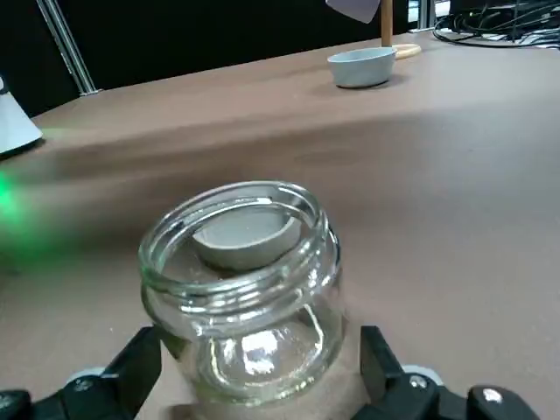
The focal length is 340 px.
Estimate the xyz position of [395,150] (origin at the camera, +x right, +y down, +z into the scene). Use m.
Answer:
(0.115, -0.062, 0.339)

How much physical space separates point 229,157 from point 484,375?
327mm

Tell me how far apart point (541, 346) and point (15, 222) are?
0.44 m

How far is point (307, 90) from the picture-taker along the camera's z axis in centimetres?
62.4

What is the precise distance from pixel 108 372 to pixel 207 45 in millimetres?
1132

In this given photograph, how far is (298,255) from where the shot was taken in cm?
12.7

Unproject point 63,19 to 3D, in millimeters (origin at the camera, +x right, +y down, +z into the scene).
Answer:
(-663, -585, 1025)

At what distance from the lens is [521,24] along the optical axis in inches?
28.90

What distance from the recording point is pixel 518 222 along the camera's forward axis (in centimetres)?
21.4

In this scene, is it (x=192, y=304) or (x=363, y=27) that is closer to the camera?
(x=192, y=304)

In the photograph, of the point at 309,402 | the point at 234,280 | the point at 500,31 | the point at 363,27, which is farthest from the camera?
the point at 363,27

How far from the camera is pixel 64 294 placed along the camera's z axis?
0.757ft

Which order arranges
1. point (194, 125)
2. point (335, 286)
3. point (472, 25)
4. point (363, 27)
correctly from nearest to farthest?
1. point (335, 286)
2. point (194, 125)
3. point (472, 25)
4. point (363, 27)

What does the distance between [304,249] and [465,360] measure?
0.286ft

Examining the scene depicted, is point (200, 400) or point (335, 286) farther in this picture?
point (335, 286)

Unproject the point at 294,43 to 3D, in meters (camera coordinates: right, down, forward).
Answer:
(0.042, -0.529, 1.060)

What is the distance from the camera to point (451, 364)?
5.67 inches

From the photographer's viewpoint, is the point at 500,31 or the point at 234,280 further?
the point at 500,31

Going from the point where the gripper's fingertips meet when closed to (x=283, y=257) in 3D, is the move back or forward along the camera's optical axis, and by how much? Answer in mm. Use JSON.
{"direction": "back", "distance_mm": 24}

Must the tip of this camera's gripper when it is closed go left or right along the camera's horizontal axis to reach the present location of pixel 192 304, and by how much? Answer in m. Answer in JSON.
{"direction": "left", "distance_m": 0.023}

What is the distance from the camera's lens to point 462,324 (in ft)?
0.52

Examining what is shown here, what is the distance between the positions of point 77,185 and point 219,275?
0.34 m

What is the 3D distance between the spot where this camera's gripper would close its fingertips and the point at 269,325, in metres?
0.03

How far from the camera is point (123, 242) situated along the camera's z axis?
274 millimetres

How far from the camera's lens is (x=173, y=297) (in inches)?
4.86

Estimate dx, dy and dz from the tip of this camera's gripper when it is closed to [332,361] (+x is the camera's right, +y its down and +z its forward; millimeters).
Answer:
(32, 14, -2)

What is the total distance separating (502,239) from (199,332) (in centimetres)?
18.5
